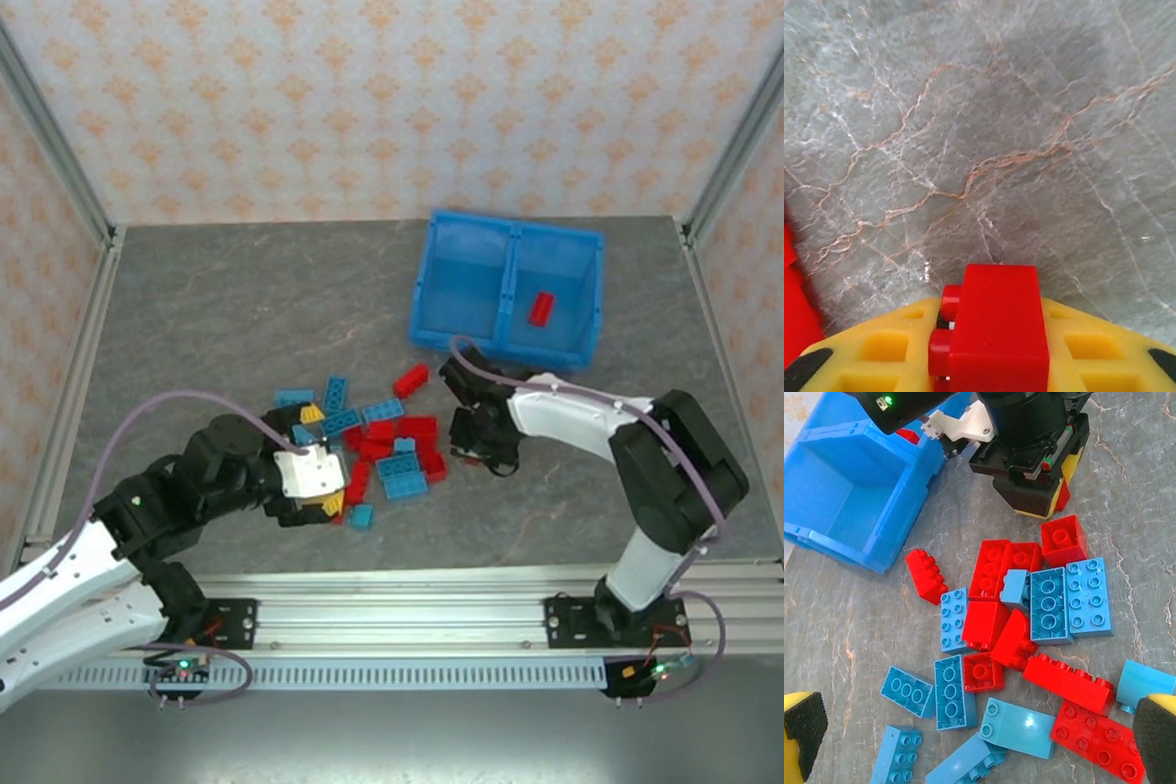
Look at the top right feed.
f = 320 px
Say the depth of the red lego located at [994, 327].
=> Roughly 6.7 cm.
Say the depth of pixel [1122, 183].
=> Roughly 7.9 cm.
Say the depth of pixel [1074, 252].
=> Roughly 8.8 cm.
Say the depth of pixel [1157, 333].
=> Roughly 9.2 cm.
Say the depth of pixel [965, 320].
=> Roughly 6.9 cm.
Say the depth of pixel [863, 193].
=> Roughly 9.3 cm.
